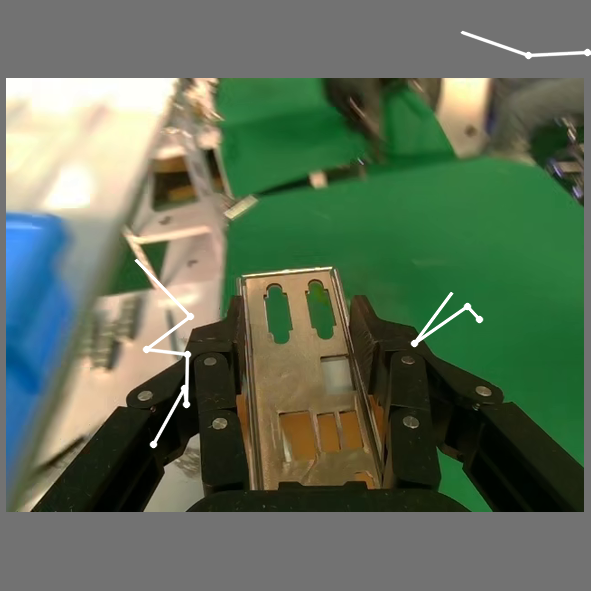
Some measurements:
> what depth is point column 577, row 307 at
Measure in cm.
53.7
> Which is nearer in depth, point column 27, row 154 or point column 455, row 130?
point column 27, row 154
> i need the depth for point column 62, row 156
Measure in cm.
35.9
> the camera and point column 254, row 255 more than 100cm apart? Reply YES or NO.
NO
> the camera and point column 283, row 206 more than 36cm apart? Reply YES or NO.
YES
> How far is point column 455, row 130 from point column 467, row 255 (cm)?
156.8
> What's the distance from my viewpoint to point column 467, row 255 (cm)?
62.5
